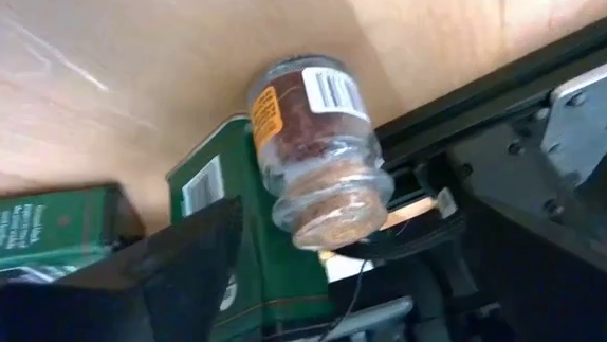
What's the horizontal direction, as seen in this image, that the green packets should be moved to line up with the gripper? right
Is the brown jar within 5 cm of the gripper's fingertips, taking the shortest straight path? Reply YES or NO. YES
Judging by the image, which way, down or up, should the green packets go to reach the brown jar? up
